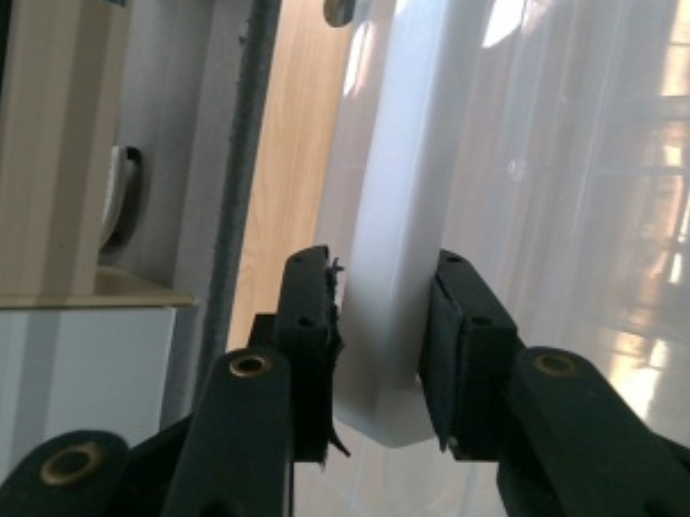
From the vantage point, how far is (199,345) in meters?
1.521

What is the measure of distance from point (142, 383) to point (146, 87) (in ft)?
3.541

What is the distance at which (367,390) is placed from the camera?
96 mm

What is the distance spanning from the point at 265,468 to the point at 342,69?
41.8cm

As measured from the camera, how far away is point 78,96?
3.922 feet

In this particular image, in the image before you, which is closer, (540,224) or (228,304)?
(540,224)

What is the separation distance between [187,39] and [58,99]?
0.623 metres

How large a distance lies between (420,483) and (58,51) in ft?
4.165

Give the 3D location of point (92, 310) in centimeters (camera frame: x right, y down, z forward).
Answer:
(-67.9, 14.1, 129.2)

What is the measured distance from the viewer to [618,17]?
0.290m

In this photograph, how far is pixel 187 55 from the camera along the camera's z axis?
1643 millimetres

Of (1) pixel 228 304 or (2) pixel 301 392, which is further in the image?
(1) pixel 228 304

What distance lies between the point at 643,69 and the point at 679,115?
0.110 ft

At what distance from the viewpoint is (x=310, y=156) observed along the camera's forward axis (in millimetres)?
446

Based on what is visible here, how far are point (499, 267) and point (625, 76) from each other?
0.433 feet

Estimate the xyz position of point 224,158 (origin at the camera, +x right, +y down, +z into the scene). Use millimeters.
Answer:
(-369, -306, 1492)

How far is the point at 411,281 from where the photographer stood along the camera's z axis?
94 mm

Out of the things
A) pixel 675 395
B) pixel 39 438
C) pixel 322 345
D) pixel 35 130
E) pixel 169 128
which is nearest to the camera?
pixel 322 345

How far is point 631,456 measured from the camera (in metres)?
0.055

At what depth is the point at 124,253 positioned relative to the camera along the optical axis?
1.841 meters

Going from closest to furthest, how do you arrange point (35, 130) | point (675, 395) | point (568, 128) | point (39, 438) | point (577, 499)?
point (577, 499) → point (675, 395) → point (568, 128) → point (35, 130) → point (39, 438)

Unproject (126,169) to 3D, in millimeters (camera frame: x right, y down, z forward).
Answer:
(-803, -326, 1775)

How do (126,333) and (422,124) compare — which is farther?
(126,333)
